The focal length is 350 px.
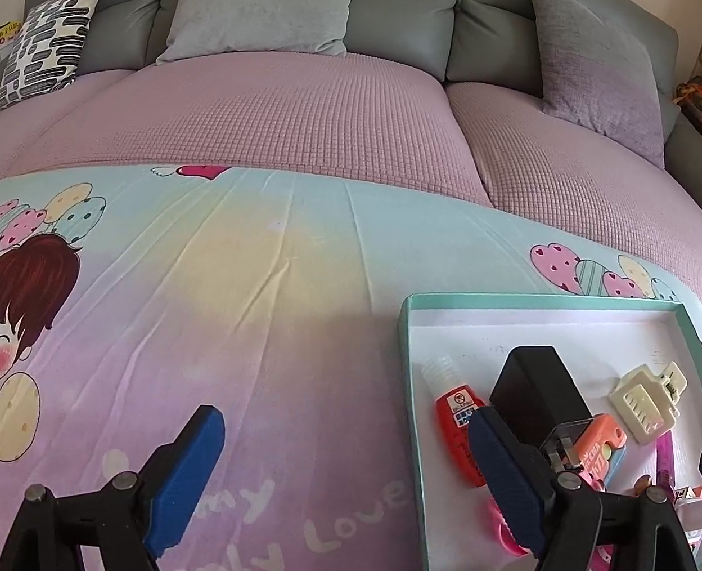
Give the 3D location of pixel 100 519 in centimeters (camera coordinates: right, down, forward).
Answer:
(-5.2, 4.7, 4.5)

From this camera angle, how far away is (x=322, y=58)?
0.55m

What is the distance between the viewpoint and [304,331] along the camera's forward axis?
198mm

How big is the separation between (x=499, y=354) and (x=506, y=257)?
9.4 centimetres

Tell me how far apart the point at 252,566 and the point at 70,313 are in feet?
0.65

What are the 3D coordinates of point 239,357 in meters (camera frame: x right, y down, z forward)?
(-0.062, 0.040, 0.183)

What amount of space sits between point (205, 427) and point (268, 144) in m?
0.32

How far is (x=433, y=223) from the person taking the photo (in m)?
0.27

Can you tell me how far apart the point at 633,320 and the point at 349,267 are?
24.6cm

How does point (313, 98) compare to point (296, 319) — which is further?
point (313, 98)

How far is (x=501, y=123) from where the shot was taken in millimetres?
492

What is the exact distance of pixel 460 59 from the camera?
0.67 meters

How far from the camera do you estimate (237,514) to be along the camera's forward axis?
13.3 cm

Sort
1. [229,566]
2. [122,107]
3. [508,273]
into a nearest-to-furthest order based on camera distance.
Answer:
[229,566]
[508,273]
[122,107]

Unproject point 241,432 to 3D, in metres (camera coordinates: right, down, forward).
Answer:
(-0.056, 0.074, 0.158)

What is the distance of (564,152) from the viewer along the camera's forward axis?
433mm

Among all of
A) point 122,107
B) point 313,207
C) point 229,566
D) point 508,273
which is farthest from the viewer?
point 122,107

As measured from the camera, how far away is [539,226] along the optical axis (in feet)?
0.98

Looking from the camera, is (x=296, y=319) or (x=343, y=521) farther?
(x=296, y=319)

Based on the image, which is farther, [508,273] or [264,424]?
[508,273]

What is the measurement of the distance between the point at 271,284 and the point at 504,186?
32.2cm

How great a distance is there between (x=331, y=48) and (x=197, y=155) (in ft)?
1.41

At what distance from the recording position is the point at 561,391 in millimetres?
133
